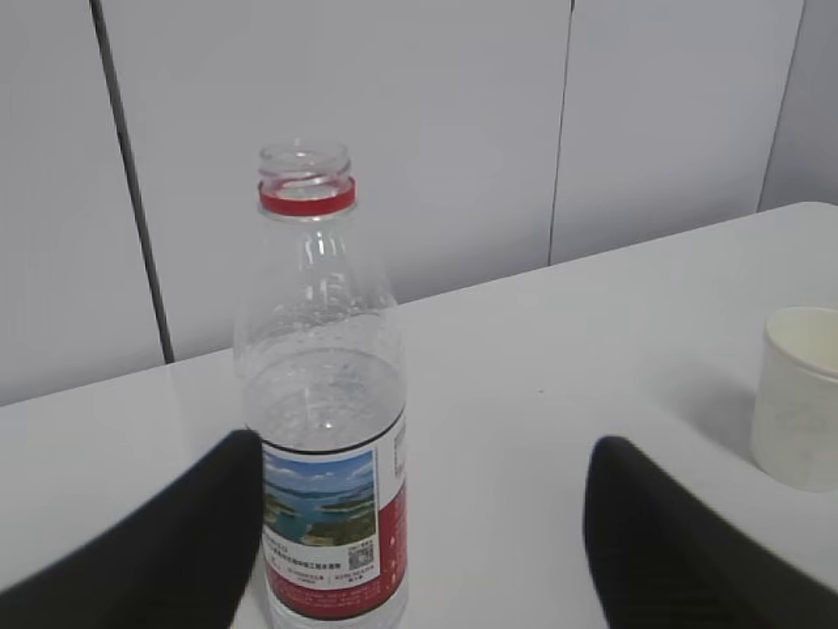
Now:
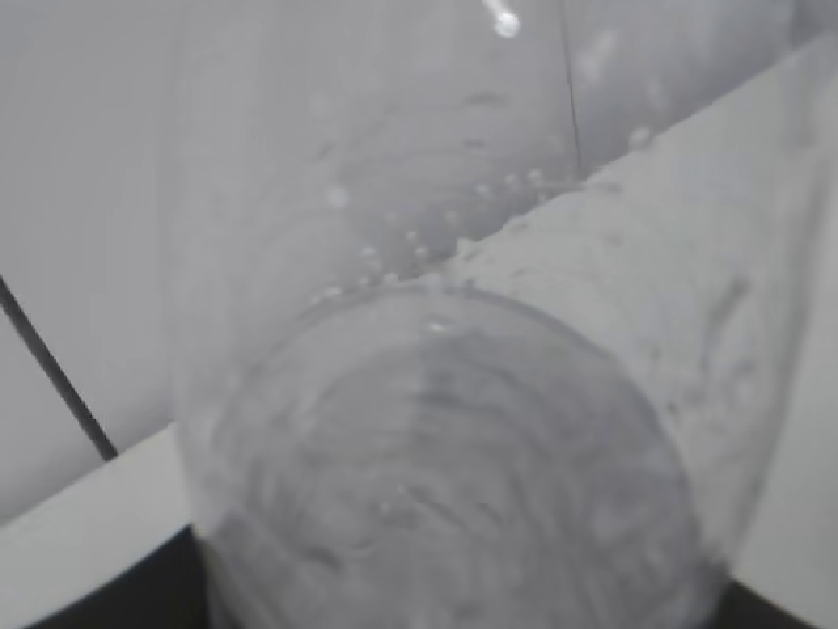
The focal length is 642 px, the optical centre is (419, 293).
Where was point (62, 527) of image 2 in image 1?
[129, 398]
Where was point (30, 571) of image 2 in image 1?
[106, 418]
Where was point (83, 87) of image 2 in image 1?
[226, 129]
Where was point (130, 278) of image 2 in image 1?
[215, 251]
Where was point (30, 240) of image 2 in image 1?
[165, 213]
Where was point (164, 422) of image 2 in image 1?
[205, 352]
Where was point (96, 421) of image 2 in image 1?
[164, 338]
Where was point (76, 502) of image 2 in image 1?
[140, 386]
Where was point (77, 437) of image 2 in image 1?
[149, 345]
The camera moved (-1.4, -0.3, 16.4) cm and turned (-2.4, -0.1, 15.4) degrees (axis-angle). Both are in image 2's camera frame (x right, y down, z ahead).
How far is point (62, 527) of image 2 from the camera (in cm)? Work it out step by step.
Match in image 1: (129, 398)
Lens distortion: small
With the camera's turn undone = (129, 398) rotated by (2.4, 0.1, -15.4) degrees = (167, 443)
Parallax in x = 167 - 62 = 105 px
Pixels from centre = 167 - 419 = -252 px
Depth = (focal length × move right - pixels from centre × move ahead) / parallax = (642 × (-1.4) - (-252) × 16.4) / 105 = (-898.8 - (-4132.8)) / 105 = 3234 / 105 = 30.8 cm
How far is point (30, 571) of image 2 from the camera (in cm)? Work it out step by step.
Match in image 1: (106, 418)
Lens distortion: small
With the camera's turn undone = (106, 418) rotated by (2.4, 0.1, -15.4) degrees = (151, 468)
Parallax in x = 151 - 30 = 121 px
Pixels from centre = 151 - 419 = -268 px
Depth = (focal length × move right - pixels from centre × move ahead) / parallax = (642 × (-1.4) - (-268) × 16.4) / 121 = (-898.8 - (-4395.2)) / 121 = 3496.4 / 121 = 28.9 cm
